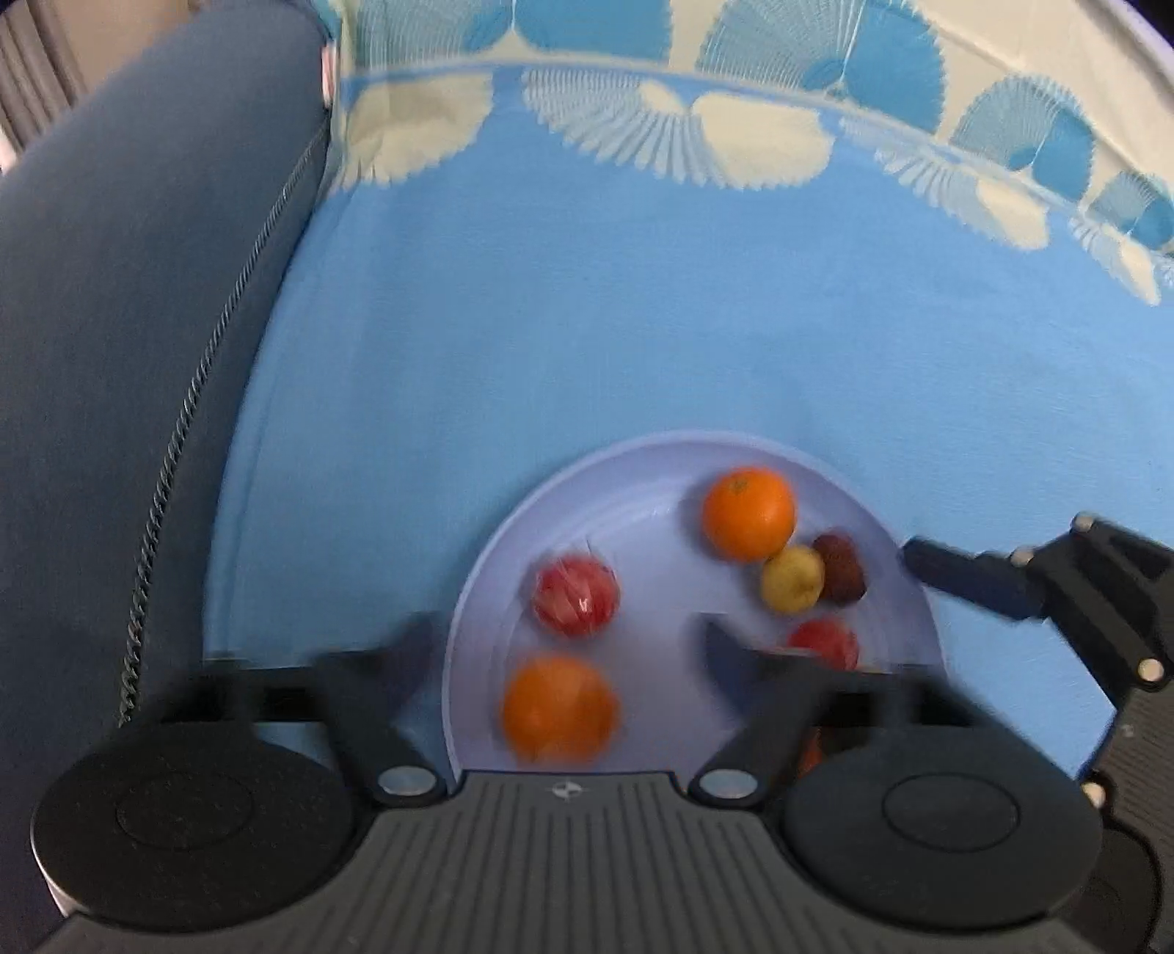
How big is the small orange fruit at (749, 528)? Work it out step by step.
True size ≈ 3.7 cm
Opposite edges: (749, 467), (749, 561)
Size in the image = 561 − 467 = 94 px
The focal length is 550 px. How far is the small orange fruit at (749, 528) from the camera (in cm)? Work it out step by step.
Distance = focal length × true size ÷ size in the image = 550 × 3.7 ÷ 94 = 21.6 cm
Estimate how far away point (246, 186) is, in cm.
23.8
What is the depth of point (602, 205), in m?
0.321
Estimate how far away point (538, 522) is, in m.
0.204
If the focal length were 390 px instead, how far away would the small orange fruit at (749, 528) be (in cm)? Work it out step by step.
Distance = focal length × true size ÷ size in the image = 390 × 3.7 ÷ 94 = 15.4 cm
